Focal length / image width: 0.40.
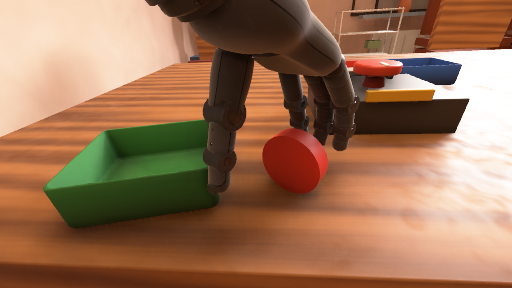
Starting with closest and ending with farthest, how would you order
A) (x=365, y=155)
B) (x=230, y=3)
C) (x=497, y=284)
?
(x=230, y=3)
(x=497, y=284)
(x=365, y=155)

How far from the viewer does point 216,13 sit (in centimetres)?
9.1

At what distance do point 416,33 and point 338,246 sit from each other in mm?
4533

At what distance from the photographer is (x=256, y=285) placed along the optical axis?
0.151 meters

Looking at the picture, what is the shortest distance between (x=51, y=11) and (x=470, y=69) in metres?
1.830

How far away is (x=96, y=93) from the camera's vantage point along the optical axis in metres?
1.416

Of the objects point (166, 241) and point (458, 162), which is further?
point (458, 162)

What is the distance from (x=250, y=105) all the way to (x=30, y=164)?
34.1 cm

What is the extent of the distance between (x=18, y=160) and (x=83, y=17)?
150.0cm

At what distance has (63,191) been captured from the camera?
0.537 ft

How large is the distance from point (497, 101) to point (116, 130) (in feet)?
2.040

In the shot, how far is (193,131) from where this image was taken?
0.891ft

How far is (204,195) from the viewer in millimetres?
188

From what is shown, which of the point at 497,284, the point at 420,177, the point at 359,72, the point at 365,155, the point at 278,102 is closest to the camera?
the point at 497,284

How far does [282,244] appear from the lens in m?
0.162

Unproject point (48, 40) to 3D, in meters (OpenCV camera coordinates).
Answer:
(-1.076, -0.537, 1.117)

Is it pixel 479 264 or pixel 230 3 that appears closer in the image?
pixel 230 3

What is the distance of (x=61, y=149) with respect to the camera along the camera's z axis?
1.029 ft

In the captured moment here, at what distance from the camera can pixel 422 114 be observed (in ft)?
0.936

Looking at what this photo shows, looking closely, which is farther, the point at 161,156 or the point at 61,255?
the point at 161,156

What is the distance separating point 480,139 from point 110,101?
27.08 inches

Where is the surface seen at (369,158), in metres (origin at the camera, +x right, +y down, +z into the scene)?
(0.134, 0.017, 0.255)

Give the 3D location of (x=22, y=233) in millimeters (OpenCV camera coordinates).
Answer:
(-199, 76, 184)
